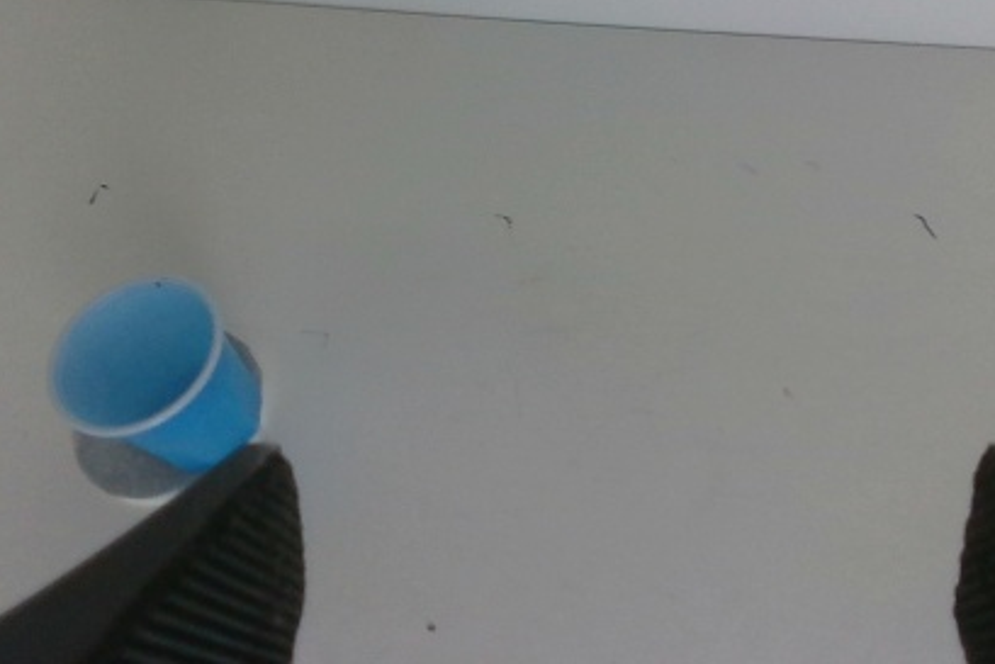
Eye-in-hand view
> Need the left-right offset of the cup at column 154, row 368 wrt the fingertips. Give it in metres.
0.194 metres to the left
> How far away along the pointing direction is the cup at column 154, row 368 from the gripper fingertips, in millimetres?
~334 millimetres
